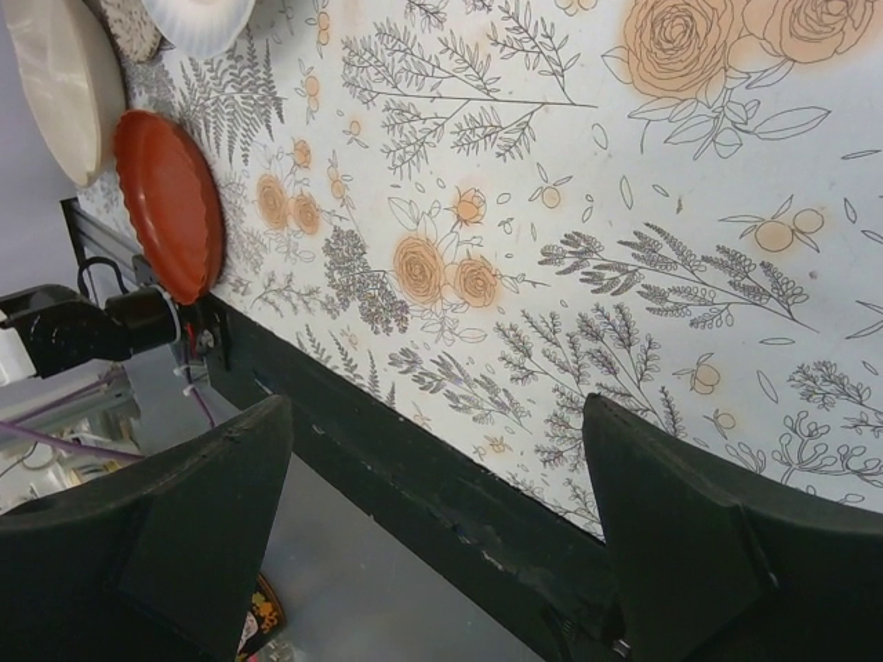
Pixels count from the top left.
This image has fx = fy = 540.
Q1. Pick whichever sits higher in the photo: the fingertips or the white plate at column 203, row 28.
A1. The white plate at column 203, row 28

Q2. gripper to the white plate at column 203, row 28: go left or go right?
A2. Left

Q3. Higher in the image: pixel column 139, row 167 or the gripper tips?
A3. Pixel column 139, row 167

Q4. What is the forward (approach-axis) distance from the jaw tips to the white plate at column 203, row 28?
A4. 25.9 cm

